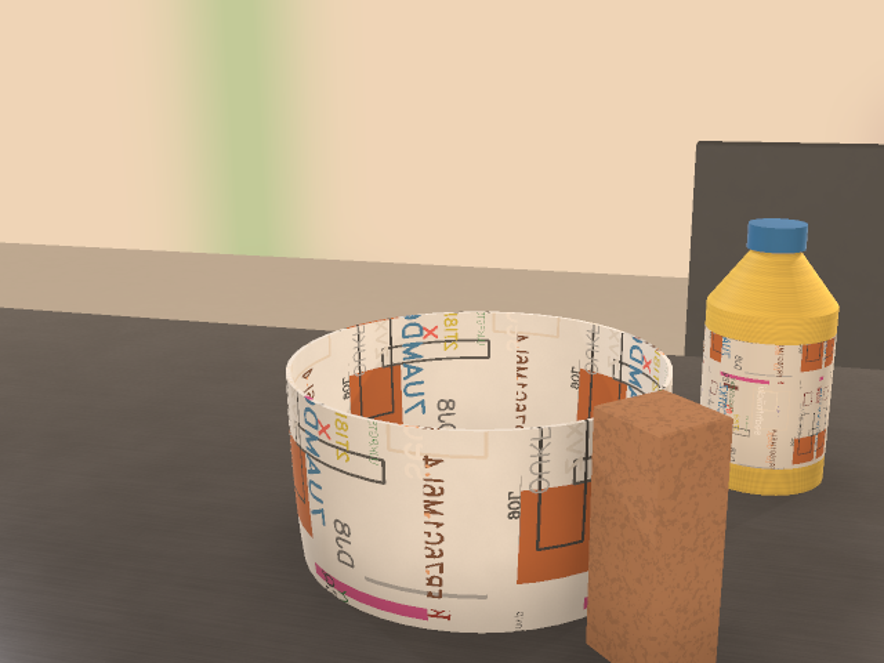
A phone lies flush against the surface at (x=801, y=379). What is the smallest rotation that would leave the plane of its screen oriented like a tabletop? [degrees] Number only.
90
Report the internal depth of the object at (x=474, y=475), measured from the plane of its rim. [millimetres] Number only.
88
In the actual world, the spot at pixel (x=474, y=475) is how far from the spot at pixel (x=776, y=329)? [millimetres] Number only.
207
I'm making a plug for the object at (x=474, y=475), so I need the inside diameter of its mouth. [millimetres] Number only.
174
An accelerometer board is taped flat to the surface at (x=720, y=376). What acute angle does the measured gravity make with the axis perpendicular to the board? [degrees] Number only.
90
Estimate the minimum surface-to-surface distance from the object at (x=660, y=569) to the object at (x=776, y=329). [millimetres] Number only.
144
